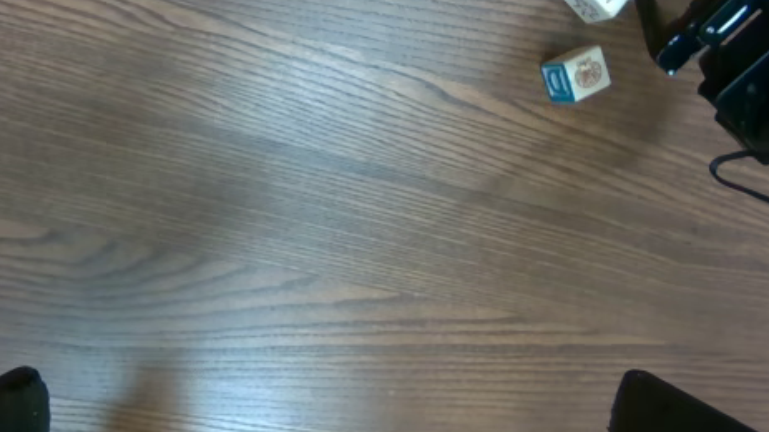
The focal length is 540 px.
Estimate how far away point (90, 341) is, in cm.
37.7
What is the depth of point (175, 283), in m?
0.380
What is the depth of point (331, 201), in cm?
39.1
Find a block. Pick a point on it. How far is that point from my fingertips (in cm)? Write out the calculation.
Where the fingertips would meet: at (316, 399), depth ≈ 9.5 cm
Block: at (575, 73), depth ≈ 37.4 cm
Forward = object depth - fingertip depth = 37.4 - 9.5 = 27.9 cm
Right of the fingertips ≈ 17.8 cm
Down from the fingertips ≈ -12.8 cm
Total distance = sqrt(forward^2 + right^2 + down^2) = sqrt(27.9^2 + 17.8^2 + (-12.8)^2) = 35.5 cm
